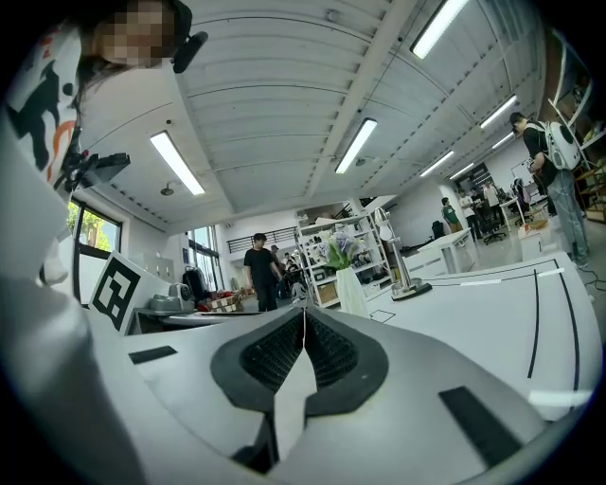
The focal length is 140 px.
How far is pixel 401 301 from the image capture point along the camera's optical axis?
468 mm

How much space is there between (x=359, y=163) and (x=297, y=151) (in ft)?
3.74

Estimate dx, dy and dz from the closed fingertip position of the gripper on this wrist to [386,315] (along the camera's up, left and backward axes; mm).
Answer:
(-216, -284, -309)

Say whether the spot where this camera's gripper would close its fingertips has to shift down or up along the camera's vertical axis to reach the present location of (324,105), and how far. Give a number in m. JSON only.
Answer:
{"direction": "up", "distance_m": 1.781}

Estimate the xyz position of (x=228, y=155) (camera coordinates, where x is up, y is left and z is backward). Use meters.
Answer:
(1.236, 1.171, -1.855)

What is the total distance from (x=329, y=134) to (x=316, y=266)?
246.9cm

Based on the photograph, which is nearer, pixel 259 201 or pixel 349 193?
pixel 259 201

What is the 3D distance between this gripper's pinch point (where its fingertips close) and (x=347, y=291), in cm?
30.7

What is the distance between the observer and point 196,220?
3.01 meters

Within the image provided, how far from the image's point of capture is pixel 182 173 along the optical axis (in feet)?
4.62

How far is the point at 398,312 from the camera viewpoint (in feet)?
1.33

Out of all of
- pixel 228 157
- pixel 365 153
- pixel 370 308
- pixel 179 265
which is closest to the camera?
pixel 370 308

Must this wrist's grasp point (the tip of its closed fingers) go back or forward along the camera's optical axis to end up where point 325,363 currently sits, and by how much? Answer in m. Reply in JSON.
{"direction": "back", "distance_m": 0.029}

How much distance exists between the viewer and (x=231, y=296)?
10.811 feet

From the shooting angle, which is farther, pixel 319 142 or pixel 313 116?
pixel 319 142

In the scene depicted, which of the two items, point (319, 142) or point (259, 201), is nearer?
point (319, 142)

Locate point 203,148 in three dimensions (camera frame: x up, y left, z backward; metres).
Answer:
(1.130, 1.304, -1.417)

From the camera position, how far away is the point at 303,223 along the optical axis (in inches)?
133.26

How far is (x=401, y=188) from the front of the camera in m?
4.47

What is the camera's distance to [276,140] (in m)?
1.89

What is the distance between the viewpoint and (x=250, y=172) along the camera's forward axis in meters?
2.39

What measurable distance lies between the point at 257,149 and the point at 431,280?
8.138ft

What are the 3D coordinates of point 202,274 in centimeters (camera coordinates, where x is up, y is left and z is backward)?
(-105.5, 293.7, -348.3)

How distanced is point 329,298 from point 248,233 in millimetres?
4320

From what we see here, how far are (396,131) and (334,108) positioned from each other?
4.848 ft

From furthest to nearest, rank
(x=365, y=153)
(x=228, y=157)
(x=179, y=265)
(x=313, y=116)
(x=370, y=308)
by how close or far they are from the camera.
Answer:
(x=179, y=265) → (x=365, y=153) → (x=228, y=157) → (x=313, y=116) → (x=370, y=308)

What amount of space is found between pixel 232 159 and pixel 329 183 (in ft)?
7.96
